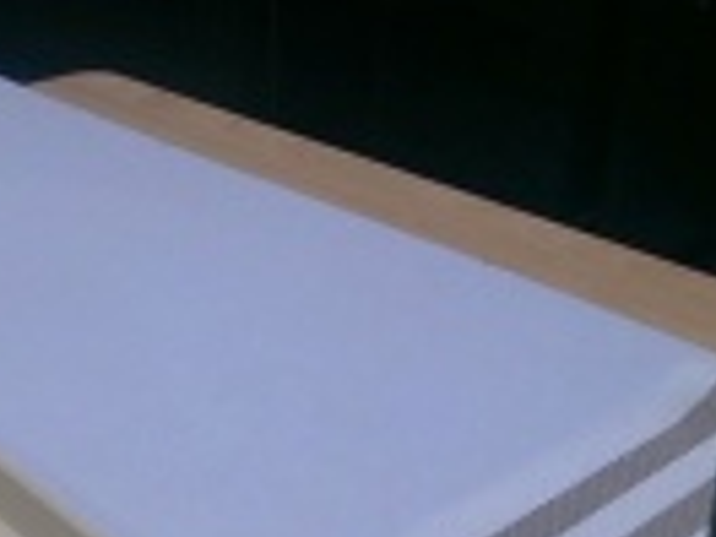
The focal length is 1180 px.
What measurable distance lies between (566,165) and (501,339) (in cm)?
144.4

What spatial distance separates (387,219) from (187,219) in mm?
103

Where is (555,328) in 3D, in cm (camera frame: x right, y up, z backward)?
(6.9, -2.3, -45.0)

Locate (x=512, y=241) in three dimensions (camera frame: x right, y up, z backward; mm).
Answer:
(67, 11, -566)

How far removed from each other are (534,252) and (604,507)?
22.3 cm

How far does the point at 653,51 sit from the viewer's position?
6.116ft

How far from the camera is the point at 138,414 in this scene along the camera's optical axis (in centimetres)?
37.3

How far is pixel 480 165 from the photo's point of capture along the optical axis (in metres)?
1.867

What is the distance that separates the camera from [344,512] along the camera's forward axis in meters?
0.333

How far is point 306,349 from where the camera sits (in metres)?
0.422

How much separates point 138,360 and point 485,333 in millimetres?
126

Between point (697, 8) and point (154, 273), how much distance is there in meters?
1.519

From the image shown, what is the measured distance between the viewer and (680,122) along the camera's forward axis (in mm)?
1898

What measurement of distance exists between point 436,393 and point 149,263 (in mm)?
144

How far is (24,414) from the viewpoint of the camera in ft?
1.203

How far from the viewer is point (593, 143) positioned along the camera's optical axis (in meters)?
1.815

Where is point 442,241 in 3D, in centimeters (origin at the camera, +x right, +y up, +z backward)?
(3.5, 1.1, -55.9)

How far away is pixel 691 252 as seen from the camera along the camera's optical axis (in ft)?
6.410
